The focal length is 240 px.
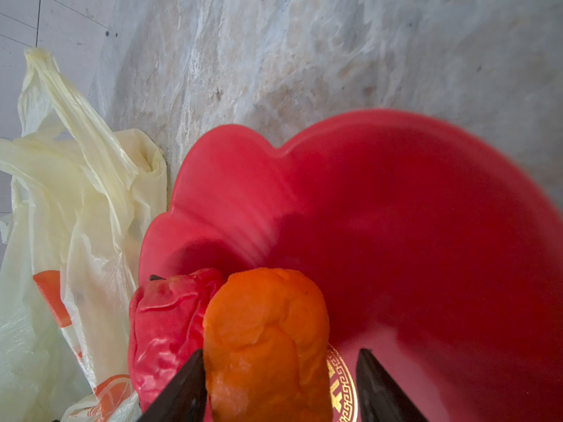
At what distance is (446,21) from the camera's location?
0.096 meters

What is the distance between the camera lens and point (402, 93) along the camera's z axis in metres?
0.106

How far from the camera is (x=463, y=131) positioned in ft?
0.292

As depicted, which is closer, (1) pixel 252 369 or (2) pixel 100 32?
(1) pixel 252 369

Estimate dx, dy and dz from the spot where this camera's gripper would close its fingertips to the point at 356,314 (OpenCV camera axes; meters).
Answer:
(0.035, -0.009, 0.019)

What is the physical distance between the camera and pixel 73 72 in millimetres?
453

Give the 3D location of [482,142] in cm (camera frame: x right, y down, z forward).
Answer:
(7.3, -2.3, 8.6)

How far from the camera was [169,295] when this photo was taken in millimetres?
109

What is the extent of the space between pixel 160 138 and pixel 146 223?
95 mm

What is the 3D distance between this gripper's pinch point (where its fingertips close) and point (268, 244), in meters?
0.056

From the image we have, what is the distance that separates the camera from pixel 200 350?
8.8 centimetres

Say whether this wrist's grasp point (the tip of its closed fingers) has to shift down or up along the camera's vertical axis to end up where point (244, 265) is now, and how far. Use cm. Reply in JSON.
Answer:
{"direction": "up", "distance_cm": 2.3}

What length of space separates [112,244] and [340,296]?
0.188 m

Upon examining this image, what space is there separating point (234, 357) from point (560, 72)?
131mm

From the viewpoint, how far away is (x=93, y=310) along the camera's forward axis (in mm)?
184

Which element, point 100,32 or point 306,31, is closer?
point 306,31

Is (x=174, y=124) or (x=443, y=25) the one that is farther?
(x=174, y=124)

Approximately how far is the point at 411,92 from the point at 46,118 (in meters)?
0.313

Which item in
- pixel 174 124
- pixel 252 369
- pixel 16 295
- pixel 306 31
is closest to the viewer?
pixel 252 369

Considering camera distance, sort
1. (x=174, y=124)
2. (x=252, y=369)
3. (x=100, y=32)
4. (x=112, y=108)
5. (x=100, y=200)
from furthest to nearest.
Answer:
(x=100, y=32), (x=112, y=108), (x=174, y=124), (x=100, y=200), (x=252, y=369)

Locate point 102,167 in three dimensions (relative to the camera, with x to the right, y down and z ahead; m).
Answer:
(-0.145, -0.032, 0.194)

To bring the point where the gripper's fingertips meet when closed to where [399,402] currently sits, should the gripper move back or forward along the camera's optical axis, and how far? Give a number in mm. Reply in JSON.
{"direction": "back", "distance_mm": 28}

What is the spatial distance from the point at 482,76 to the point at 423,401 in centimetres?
12.0

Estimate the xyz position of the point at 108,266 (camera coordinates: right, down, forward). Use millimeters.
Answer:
(-140, 43, 191)

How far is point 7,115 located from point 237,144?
2.246 feet

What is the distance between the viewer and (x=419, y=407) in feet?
0.307

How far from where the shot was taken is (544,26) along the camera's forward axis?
7.9 centimetres
